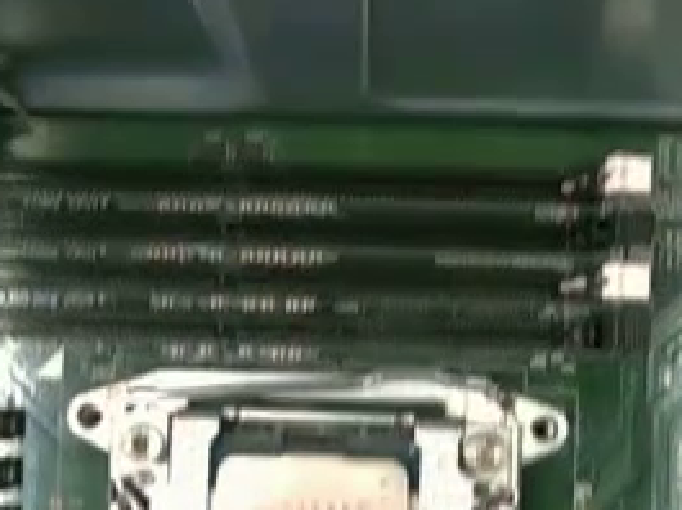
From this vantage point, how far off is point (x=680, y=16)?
164 mm
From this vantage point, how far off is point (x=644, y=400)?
209 mm
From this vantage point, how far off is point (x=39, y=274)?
213 mm
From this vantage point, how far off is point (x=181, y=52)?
192 mm
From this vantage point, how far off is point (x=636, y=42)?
176 mm
